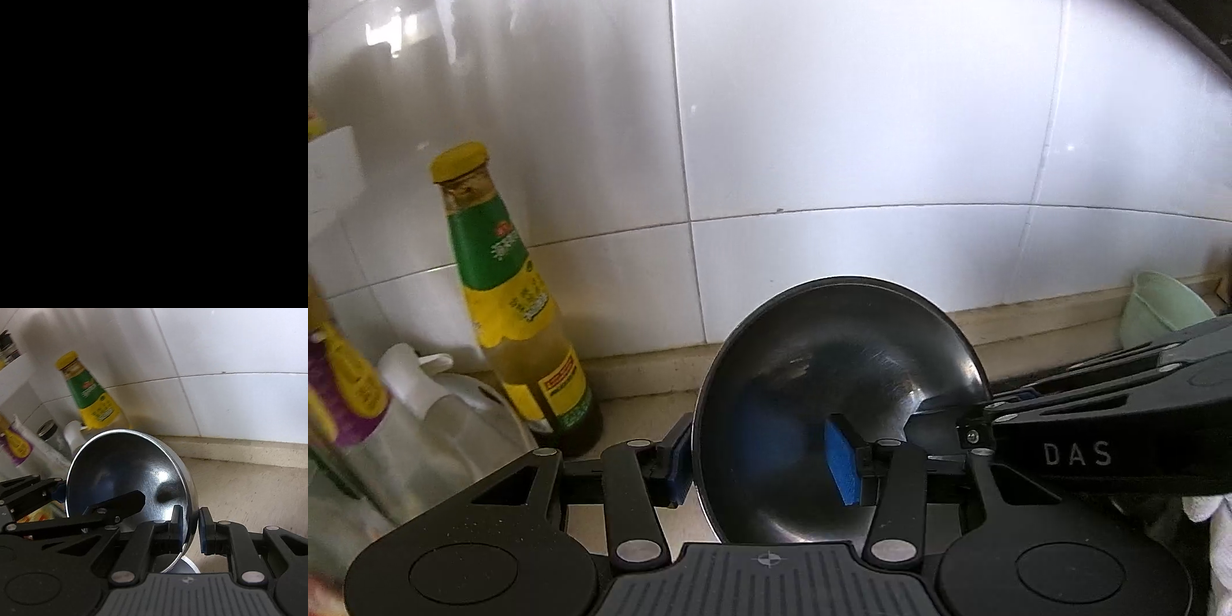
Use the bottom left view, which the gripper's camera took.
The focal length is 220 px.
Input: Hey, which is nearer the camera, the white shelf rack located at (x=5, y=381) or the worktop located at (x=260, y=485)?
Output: the white shelf rack
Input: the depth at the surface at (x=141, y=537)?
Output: approximately 80 mm
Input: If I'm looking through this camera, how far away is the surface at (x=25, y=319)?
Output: approximately 329 mm
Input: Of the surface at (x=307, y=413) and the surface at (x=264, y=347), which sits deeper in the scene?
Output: the surface at (x=307, y=413)
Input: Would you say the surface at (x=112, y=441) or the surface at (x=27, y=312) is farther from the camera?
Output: the surface at (x=27, y=312)
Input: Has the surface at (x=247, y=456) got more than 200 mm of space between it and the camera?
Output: yep
